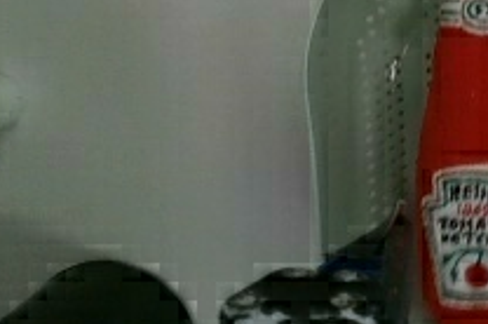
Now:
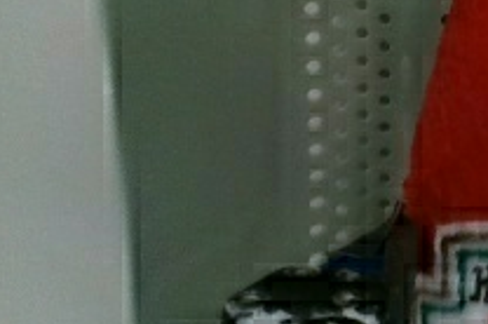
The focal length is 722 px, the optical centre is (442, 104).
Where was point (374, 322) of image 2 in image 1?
on the gripper
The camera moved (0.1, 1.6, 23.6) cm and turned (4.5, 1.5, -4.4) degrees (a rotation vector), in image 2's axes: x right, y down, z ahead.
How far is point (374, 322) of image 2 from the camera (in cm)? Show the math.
In image 1: it moves with the camera, so can't triangulate
Depth ≈ 10.7 cm
